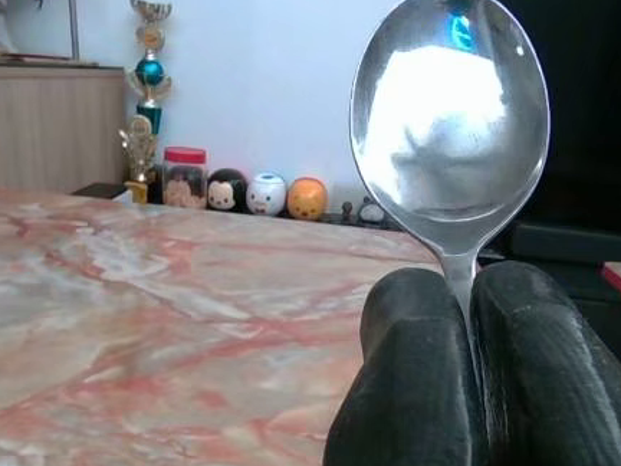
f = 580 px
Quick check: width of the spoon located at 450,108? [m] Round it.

0.04 m

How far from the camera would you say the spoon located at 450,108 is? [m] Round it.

0.11 m

